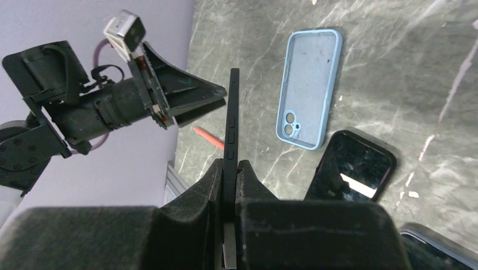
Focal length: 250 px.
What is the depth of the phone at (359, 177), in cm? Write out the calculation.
True span ~ 7.5 cm
Edges: (321, 159), (382, 188)
Span in pixels = sqrt((382 - 321)**2 + (188 - 159)**2) = 68 px
Depth = focal length * true span / span in pixels = 250 * 7.5 / 68 = 27.6 cm
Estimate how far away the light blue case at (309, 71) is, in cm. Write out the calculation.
True span ~ 15.6 cm
Edges: (296, 145), (317, 30)
Span in pixels = sqrt((317 - 296)**2 + (145 - 30)**2) = 117 px
Depth = focal length * true span / span in pixels = 250 * 15.6 / 117 = 33.3 cm
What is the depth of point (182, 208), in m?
0.07
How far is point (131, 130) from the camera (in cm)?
59.5
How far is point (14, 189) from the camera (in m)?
0.26
